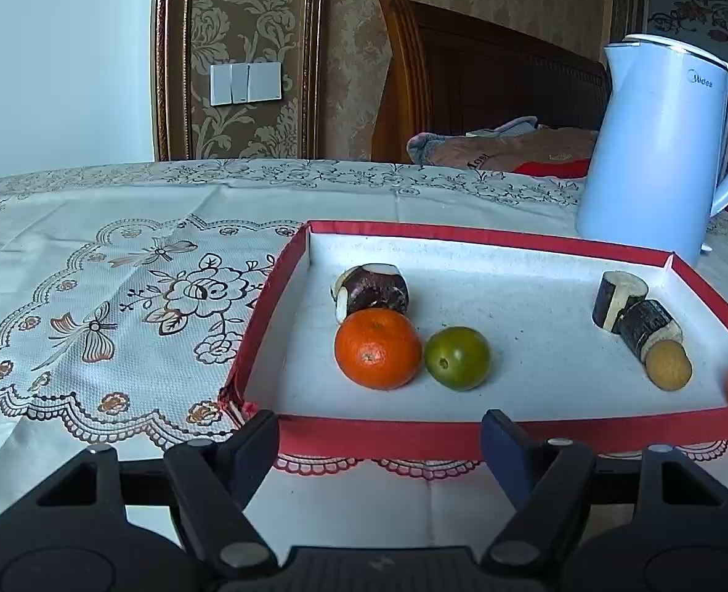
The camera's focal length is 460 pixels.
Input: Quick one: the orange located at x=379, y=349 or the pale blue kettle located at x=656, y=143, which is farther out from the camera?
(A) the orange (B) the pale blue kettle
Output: (B) the pale blue kettle
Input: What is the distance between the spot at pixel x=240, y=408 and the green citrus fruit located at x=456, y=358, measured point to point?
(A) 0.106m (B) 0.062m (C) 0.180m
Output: (A) 0.106m
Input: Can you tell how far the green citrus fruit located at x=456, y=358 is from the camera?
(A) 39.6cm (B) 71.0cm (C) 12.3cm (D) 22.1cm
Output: (D) 22.1cm
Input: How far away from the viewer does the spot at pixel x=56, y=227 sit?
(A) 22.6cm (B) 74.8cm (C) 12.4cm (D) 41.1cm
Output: (D) 41.1cm
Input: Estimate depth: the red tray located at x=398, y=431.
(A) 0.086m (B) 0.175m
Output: (B) 0.175m
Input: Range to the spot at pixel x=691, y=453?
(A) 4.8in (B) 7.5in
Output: (B) 7.5in
